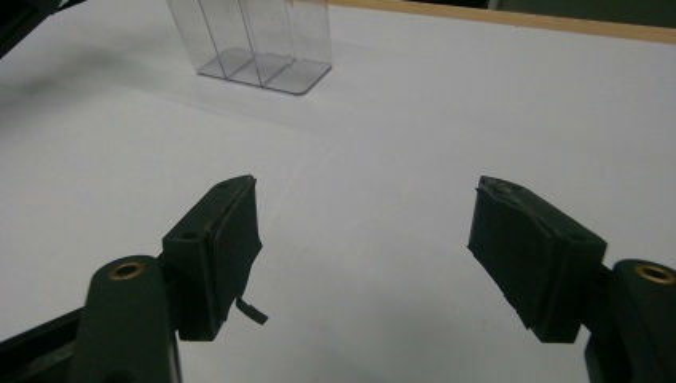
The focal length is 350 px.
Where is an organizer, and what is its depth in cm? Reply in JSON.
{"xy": [257, 42], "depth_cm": 27.0}
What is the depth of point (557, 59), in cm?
30.2
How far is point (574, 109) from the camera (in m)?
0.253
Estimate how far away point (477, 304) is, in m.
0.160
